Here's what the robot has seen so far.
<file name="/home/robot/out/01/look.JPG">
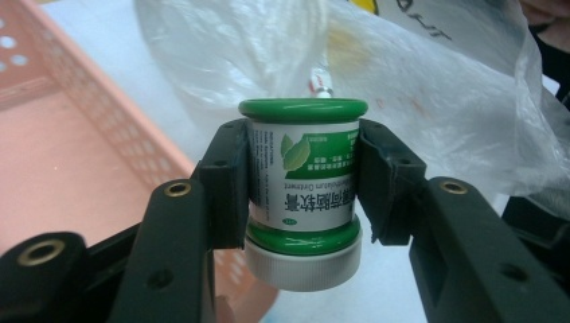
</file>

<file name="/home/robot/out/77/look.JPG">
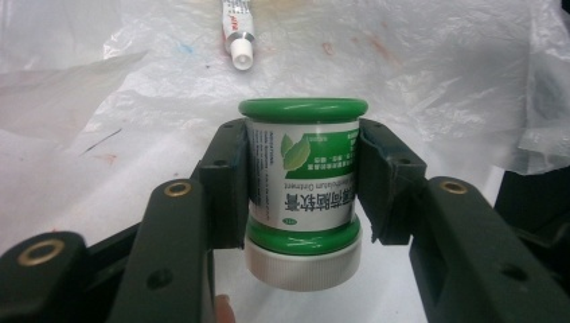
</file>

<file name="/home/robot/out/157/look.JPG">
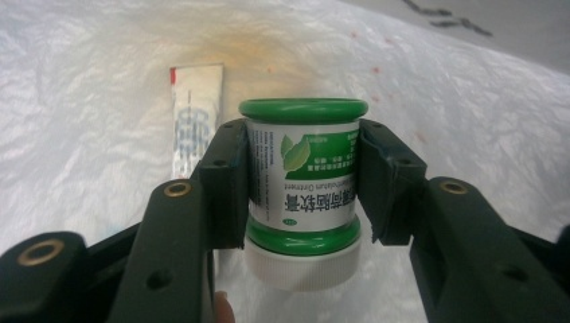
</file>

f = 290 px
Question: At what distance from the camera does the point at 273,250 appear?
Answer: ~0.080 meters.

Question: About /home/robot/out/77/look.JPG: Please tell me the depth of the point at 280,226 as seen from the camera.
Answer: ~0.079 meters.

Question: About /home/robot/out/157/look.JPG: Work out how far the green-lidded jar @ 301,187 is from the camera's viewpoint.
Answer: ~0.075 meters.

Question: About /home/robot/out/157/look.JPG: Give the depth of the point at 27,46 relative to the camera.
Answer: ~0.185 meters.

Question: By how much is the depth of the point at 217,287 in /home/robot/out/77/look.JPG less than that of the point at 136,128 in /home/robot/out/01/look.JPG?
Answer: 0.021 meters.

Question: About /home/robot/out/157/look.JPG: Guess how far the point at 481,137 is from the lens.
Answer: ~0.174 meters.

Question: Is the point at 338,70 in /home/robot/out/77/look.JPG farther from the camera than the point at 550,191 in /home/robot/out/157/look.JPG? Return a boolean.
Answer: True

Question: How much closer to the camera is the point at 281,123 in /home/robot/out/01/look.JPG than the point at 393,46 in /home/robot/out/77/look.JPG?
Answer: 0.166 meters.

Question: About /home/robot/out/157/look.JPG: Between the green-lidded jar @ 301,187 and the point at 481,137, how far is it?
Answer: ~0.152 meters.

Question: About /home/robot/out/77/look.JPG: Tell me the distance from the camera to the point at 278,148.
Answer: ~0.074 meters.

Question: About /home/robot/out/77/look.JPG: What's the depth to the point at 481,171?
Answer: ~0.189 meters.

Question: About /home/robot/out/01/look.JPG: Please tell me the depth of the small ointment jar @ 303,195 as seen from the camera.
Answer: ~0.077 meters.

